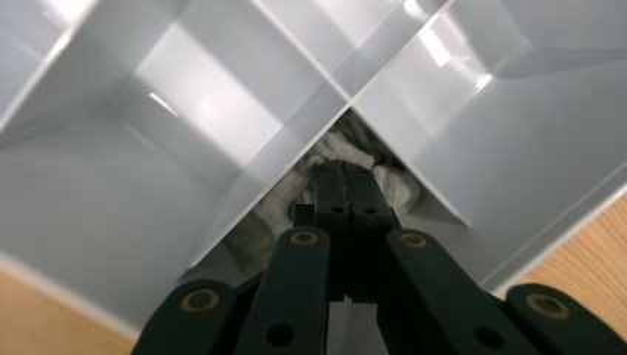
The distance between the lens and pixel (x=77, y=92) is 4.0 inches.
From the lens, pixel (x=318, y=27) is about 5.2 inches away.
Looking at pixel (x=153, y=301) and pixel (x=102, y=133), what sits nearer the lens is pixel (x=153, y=301).
